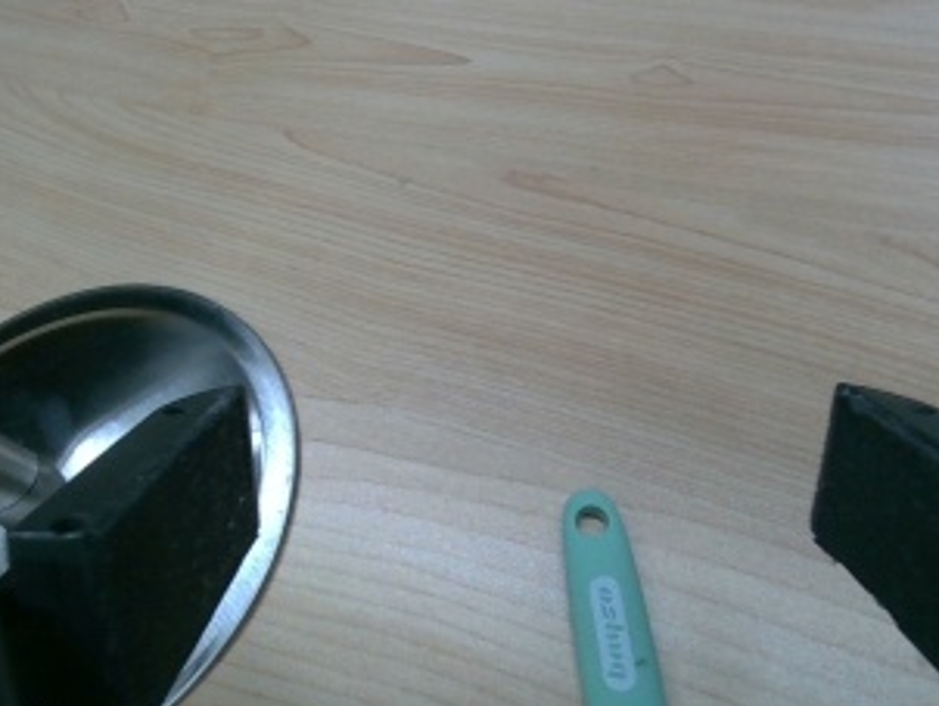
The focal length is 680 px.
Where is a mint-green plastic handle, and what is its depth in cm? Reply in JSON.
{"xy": [617, 632], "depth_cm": 15.2}
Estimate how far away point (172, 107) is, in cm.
27.5
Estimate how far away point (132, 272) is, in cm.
23.6
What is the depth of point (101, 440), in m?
0.205
